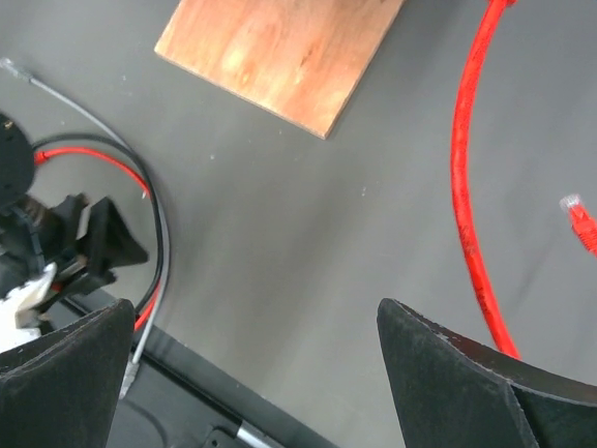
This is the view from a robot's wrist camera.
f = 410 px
- Would cropping away the right half of this picture keep the red plug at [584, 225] in view?
- no
- Seen from the camera, would moving leftward make the gripper's sideways miss of the red plug worse?
- yes
